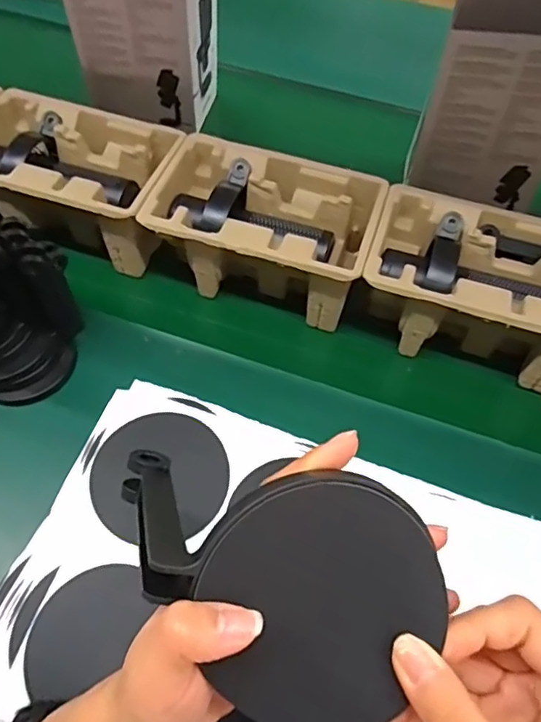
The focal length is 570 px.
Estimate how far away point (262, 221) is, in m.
0.564
